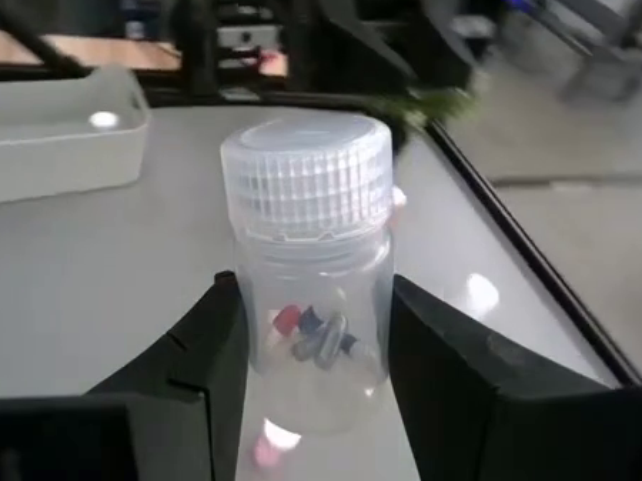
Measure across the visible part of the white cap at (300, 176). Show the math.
True size ~ 3.1 cm
Endpoints: (224, 176), (391, 176)
Size in the image = 391 - 224 = 167 px
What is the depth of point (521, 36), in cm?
336.9
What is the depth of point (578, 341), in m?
0.506
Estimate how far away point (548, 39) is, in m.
3.309
